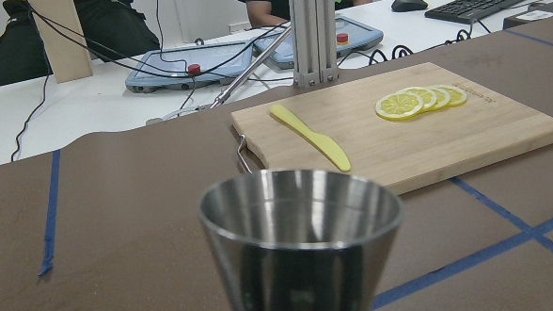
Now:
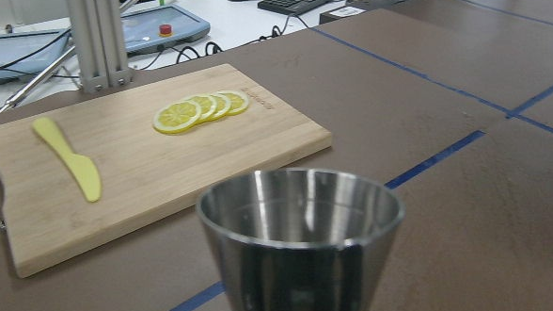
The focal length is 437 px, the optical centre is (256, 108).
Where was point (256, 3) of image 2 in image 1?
[423, 12]
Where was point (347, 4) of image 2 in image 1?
[532, 8]
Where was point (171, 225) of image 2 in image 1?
[420, 197]
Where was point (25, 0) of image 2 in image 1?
[190, 21]
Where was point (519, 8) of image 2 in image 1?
out of view
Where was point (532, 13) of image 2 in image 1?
out of view
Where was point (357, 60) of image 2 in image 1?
out of view
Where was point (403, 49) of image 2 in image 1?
out of view
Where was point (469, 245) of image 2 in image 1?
out of view
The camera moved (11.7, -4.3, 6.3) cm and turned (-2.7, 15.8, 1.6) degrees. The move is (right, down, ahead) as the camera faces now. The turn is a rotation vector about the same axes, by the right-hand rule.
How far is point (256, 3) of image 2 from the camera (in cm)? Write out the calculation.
Same point in image 1: (423, 12)
Lens distortion: small
Corrected for the turn = (423, 12) rotated by (2.7, -15.8, -1.6) degrees = (293, -6)
Disparity in x = 293 − 256 = 37 px
Pixels from centre = 293 − 256 = 37 px
Depth = (focal length × move right − pixels from centre × move ahead) ÷ disparity = (437 × 11.7 − 37 × 6.3) ÷ 37 = (5112.9 − 233.1) ÷ 37 = 4879.8 ÷ 37 = 131.9 cm
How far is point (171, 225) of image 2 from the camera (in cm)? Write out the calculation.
Same point in image 1: (420, 197)
Lens distortion: small
Corrected for the turn = (420, 197) rotated by (2.7, -15.8, -1.6) degrees = (294, 168)
Disparity in x = 294 − 171 = 123 px
Pixels from centre = 294 − 256 = 38 px
Depth = (focal length × move right − pixels from centre × move ahead) ÷ disparity = (437 × 11.7 − 38 × 6.3) ÷ 123 = (5112.9 − 239.4) ÷ 123 = 4873.5 ÷ 123 = 39.6 cm
